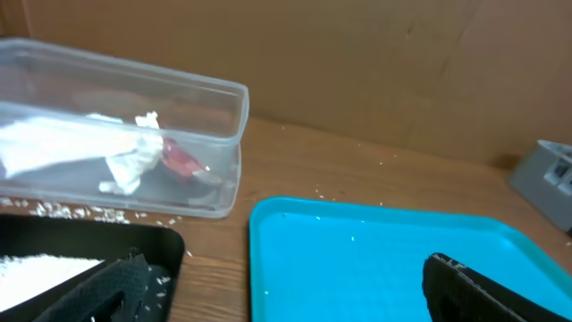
How long is a straight line from the fingertips to the black tray seen at (32, 235)?

~257 millimeters

